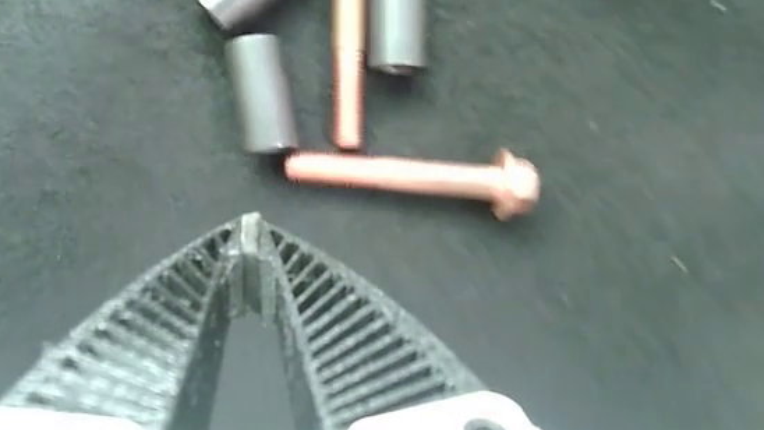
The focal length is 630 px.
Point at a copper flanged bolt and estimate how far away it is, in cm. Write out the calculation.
Location: (414, 175)
Edges: (328, 184), (540, 184)
Size in pixels = 540 - 328 = 212 px
Physical size ≈ 6.3 cm
Distance = focal length · physical size / size in pixels = 630 · 6.3 / 212 = 18.7 cm
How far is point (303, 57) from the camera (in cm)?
19.9
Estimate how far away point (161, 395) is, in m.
0.08
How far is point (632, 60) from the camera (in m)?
0.20
